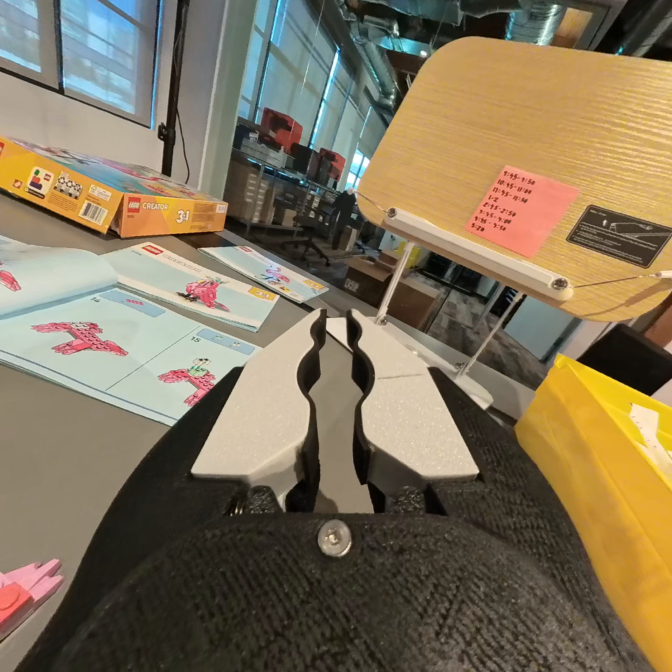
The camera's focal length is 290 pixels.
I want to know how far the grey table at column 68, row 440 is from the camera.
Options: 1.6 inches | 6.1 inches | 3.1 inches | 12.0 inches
6.1 inches
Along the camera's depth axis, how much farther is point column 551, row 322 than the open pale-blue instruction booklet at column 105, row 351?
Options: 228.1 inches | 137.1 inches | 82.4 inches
137.1 inches
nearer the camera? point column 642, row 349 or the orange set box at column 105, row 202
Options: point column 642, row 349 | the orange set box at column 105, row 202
the orange set box at column 105, row 202
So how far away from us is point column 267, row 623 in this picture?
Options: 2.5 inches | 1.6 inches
1.6 inches
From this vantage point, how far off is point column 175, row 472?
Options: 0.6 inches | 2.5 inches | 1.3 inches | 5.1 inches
2.5 inches
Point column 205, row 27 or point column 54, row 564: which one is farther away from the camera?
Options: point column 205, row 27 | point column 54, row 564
point column 205, row 27
